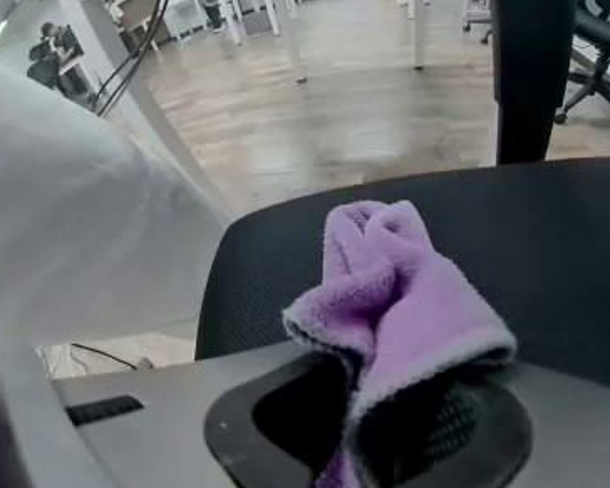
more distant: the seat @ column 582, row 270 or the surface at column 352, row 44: the surface at column 352, row 44
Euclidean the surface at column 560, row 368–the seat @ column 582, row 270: 6 cm
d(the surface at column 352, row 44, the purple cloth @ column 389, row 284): 207 cm
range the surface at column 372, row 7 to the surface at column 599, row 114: 275 cm
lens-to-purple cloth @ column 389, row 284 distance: 9 cm
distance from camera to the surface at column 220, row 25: 323 cm
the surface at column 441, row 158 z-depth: 75 cm
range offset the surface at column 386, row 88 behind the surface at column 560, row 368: 100 cm
